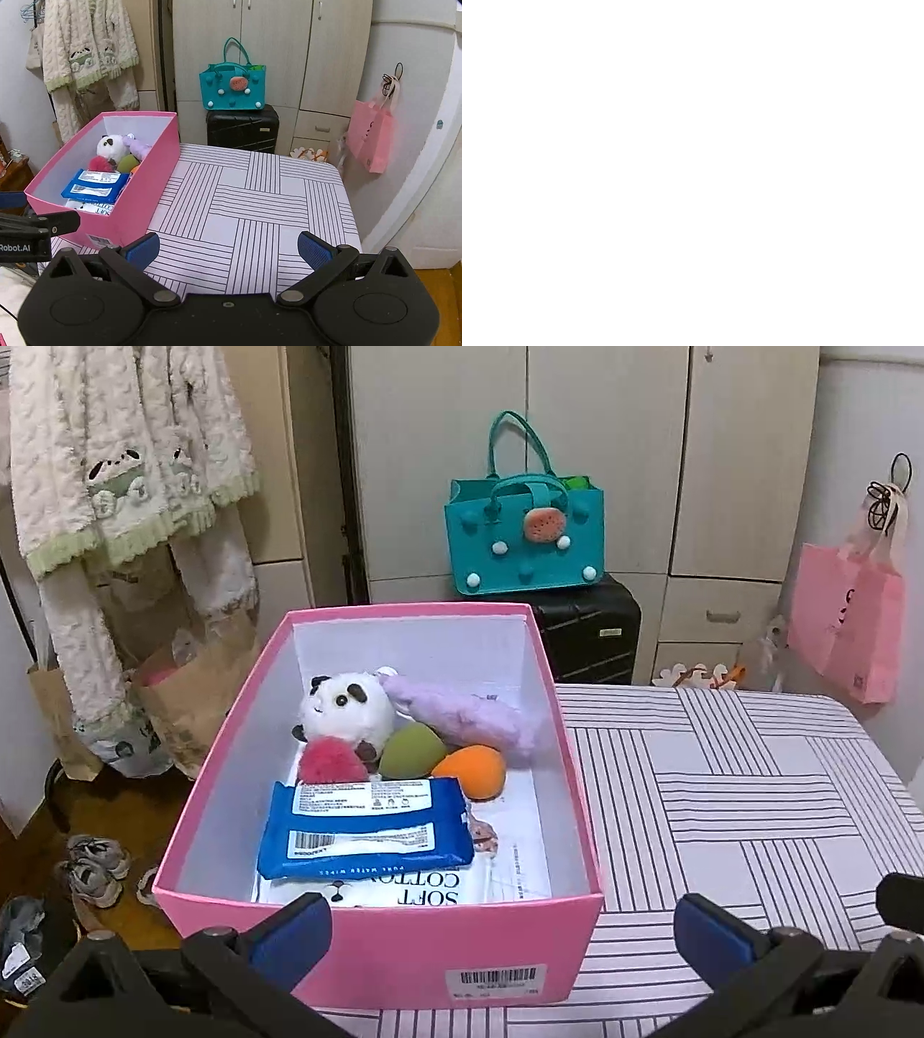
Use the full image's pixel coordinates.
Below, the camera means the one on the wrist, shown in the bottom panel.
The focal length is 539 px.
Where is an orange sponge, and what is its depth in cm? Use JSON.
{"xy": [476, 767], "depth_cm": 39.4}
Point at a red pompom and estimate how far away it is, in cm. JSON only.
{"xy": [331, 759], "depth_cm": 36.9}
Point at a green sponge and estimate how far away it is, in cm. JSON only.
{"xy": [410, 754], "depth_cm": 41.2}
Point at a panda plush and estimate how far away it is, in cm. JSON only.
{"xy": [345, 707], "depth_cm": 38.3}
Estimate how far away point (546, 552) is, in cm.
96.5
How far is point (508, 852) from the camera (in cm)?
37.4
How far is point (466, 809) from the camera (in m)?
0.352
